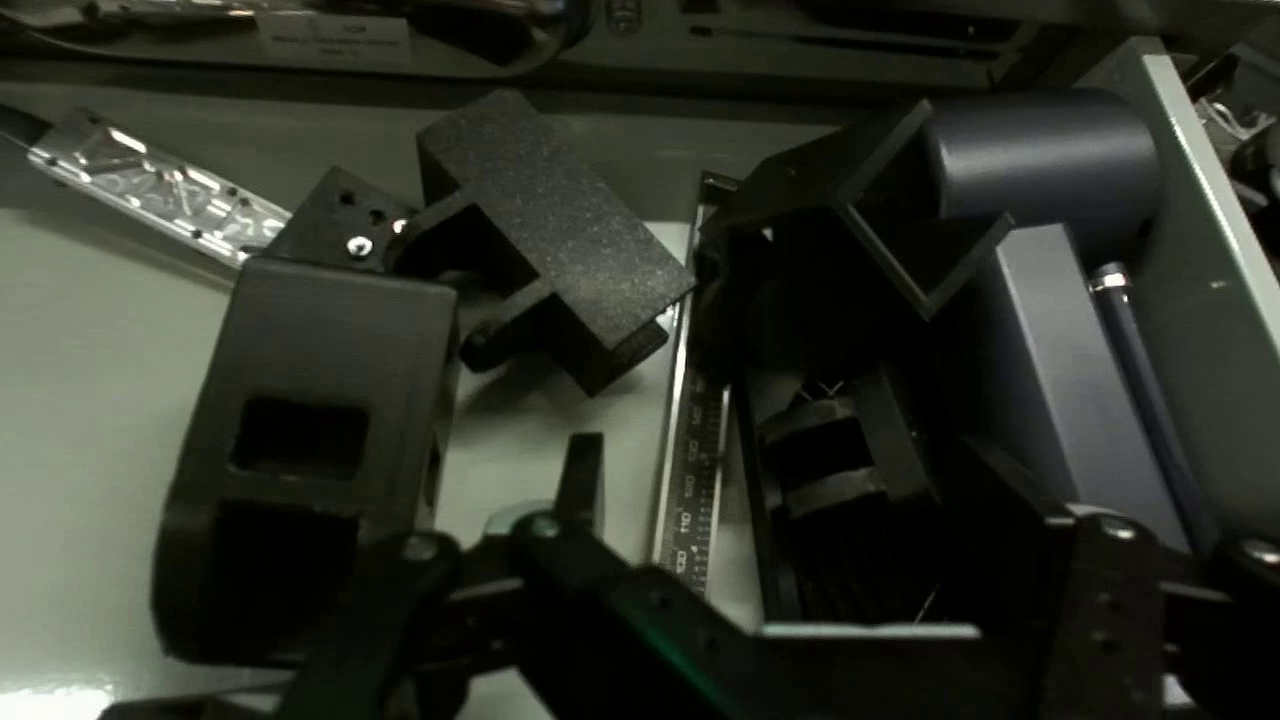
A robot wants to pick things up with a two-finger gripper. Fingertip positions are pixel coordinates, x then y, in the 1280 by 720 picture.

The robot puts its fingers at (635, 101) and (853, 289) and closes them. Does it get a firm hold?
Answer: No

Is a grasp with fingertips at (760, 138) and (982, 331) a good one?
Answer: Yes

